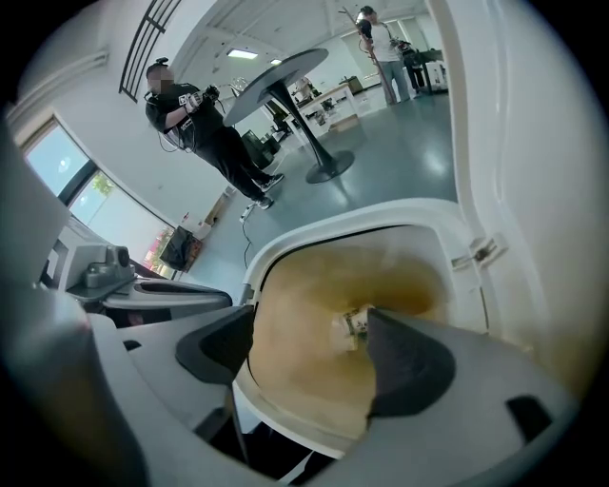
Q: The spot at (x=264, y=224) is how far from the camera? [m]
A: 1.156 m
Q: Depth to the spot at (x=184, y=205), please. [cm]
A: 215.0 cm
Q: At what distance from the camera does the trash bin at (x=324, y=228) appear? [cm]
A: 17.0 cm
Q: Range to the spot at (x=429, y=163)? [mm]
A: 563 mm
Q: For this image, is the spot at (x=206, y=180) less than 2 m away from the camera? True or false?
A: False
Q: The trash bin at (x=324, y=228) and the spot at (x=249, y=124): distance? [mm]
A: 5791 mm
